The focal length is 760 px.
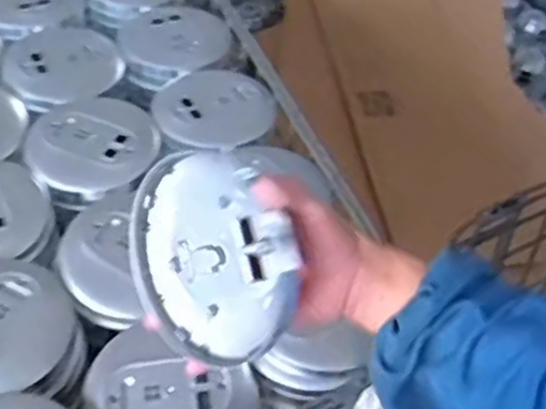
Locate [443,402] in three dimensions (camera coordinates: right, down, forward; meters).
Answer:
(0.107, 0.124, 0.479)

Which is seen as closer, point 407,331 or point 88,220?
point 407,331

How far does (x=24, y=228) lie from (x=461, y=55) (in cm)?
106.8

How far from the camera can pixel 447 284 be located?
0.456 metres

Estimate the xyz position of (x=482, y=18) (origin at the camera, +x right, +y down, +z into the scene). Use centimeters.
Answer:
(44.0, -39.2, 160.8)

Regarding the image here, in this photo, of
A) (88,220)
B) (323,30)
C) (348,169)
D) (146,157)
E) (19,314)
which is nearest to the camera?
(19,314)

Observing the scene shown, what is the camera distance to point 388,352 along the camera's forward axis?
1.531 feet

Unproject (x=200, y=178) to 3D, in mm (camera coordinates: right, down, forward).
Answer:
(-46, -17, 479)

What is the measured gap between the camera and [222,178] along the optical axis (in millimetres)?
471

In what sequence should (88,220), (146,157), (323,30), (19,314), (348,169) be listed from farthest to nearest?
(323,30) → (348,169) → (146,157) → (88,220) → (19,314)

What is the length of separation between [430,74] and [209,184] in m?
1.131

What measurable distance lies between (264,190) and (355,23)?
1.141 metres

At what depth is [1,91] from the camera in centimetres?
86.4

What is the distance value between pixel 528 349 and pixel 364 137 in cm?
96.1

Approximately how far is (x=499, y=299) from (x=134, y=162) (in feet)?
1.480

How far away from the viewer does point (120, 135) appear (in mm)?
804

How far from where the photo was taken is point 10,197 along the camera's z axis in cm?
74.8

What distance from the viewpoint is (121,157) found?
792 millimetres

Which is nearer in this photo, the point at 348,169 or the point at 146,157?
the point at 146,157

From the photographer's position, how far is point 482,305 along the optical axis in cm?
45.3

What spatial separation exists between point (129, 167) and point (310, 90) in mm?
619

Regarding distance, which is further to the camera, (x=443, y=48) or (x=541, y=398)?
(x=443, y=48)

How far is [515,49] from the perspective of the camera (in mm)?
1808
